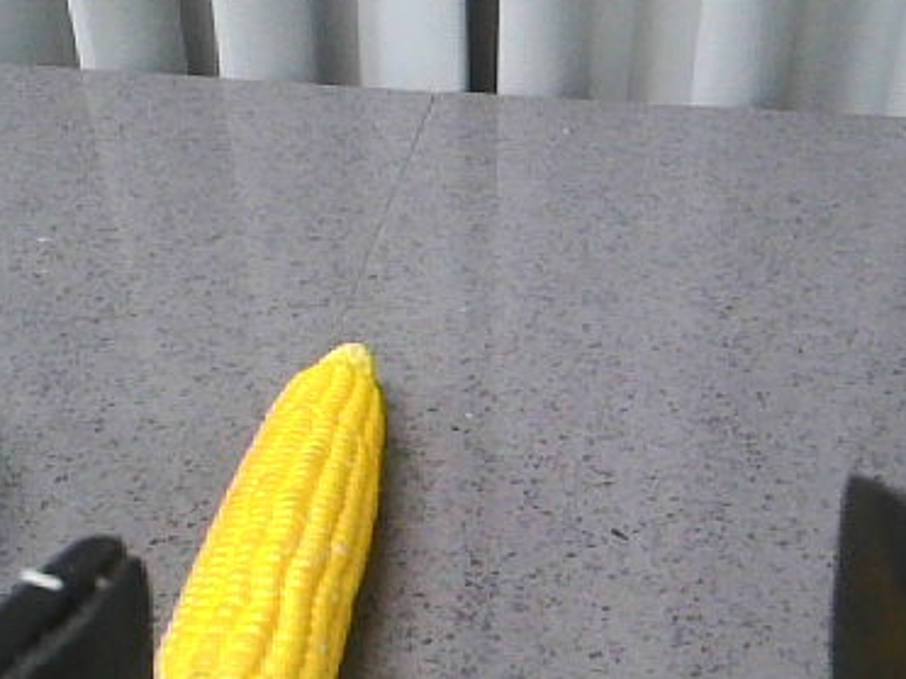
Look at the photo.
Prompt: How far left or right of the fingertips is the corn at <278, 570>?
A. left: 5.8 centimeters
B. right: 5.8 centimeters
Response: A

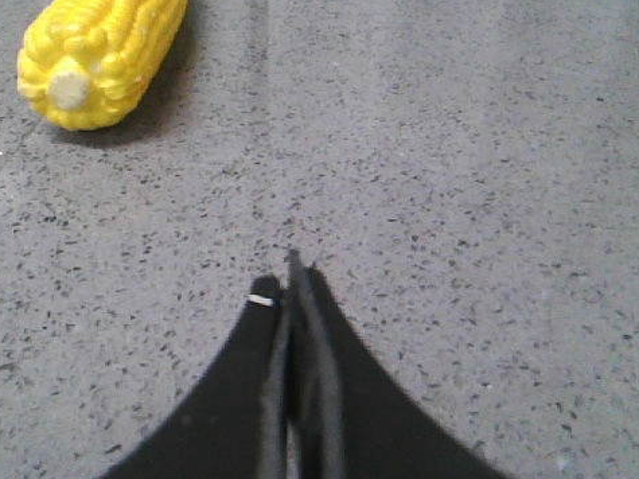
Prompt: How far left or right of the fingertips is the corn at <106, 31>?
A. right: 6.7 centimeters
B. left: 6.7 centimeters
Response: B

